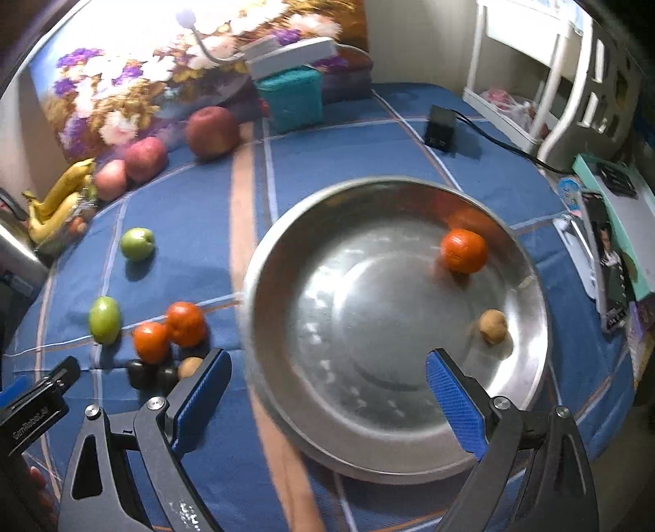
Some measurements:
<question>From this vantage point, how far off is the steel basin located at x=528, y=393 in cm? Answer in a sentence.</question>
<answer>The steel basin located at x=528, y=393 appears at a camera distance of 11.7 cm.</answer>
<question>What's the range from the camera to the spot at pixel x=254, y=234 in cm? Answer in a sentence.</question>
<answer>The spot at pixel x=254, y=234 has a depth from the camera of 22.2 cm.</answer>
<question>Give me the range from the camera to the spot at pixel x=249, y=285. I need it in cm. Answer in a sentence.</question>
<answer>Along the camera's viewing axis, the spot at pixel x=249, y=285 is 16.6 cm out.</answer>
<question>depth from camera for the spot at pixel x=541, y=312
I need it in cm. Answer in a sentence.</question>
<answer>The spot at pixel x=541, y=312 appears at a camera distance of 13.9 cm.</answer>
<question>depth check: the spot at pixel x=170, y=320 beyond the spot at pixel x=311, y=416? Answer yes or no.</question>
<answer>Yes</answer>
<question>Who's farther from the camera here, the spot at pixel x=476, y=181 or the spot at pixel x=235, y=394? Answer in a sentence.</question>
<answer>Ranking the spot at pixel x=476, y=181 and the spot at pixel x=235, y=394 by depth, the farther comes out as the spot at pixel x=476, y=181.</answer>
<question>Please compute the straight-line distance between the steel basin located at x=528, y=393 and the spot at pixel x=170, y=320. I need it in cm. Answer in a sentence.</question>
<answer>The Euclidean distance from the steel basin located at x=528, y=393 to the spot at pixel x=170, y=320 measures 26.4 cm.</answer>
